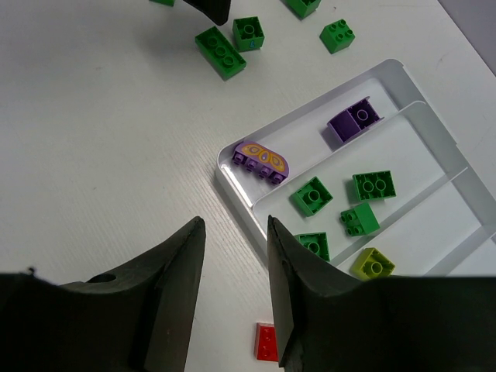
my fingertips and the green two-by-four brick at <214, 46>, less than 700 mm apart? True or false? True.
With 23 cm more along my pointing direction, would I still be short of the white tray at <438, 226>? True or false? False.
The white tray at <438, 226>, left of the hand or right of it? For the white tray at <438, 226>, it's right.
